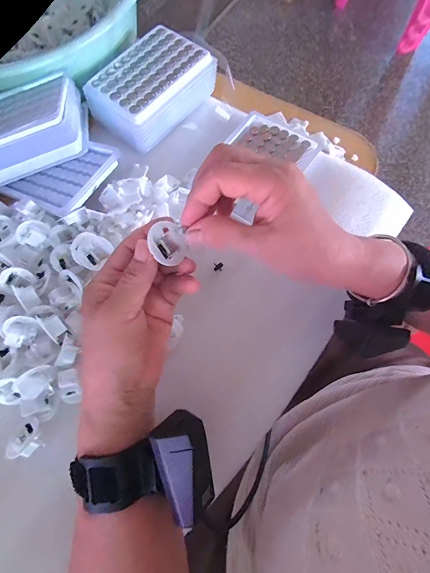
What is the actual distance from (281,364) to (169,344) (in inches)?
4.20

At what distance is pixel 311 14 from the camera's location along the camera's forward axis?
4.871 ft

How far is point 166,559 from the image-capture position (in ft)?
0.705

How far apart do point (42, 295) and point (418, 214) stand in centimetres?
116.5

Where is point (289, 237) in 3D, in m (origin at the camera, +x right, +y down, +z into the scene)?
(0.047, -0.031, 0.201)

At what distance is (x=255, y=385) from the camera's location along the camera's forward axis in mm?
302

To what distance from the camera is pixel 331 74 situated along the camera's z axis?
4.429 ft

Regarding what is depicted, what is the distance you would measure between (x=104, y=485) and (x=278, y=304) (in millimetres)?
198

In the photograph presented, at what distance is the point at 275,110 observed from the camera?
40.3 centimetres

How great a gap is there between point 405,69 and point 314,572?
5.613 feet

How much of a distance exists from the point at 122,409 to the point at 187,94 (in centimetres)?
33.7

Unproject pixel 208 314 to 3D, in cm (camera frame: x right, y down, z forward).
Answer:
(-0.6, 2.7, 30.7)

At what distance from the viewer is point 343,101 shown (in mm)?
1274

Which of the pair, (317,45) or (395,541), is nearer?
(395,541)

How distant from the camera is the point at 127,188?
0.338 meters

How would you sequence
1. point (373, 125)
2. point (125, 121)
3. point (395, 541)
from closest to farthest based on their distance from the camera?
point (395, 541) → point (125, 121) → point (373, 125)

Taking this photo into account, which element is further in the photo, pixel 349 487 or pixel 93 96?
pixel 93 96

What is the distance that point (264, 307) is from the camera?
305 mm

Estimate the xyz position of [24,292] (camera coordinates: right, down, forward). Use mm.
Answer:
(-178, 6, 298)

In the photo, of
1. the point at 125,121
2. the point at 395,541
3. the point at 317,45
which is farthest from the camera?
the point at 317,45

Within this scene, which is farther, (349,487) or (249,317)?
(249,317)

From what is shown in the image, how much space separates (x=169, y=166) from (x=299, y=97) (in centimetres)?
115.9

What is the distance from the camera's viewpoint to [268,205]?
0.197m
